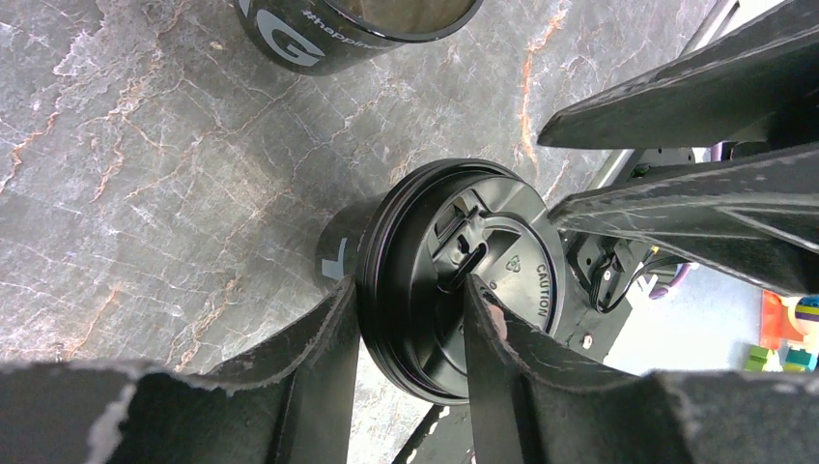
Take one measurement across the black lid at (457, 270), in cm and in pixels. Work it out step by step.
True size ≈ 8.1 cm
Edge pixels: (368, 345), (542, 201)
Size in pixels = √((542 - 368)² + (345 - 201)²) = 226 px
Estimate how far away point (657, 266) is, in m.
0.39
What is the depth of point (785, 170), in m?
0.09
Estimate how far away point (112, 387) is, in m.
0.03
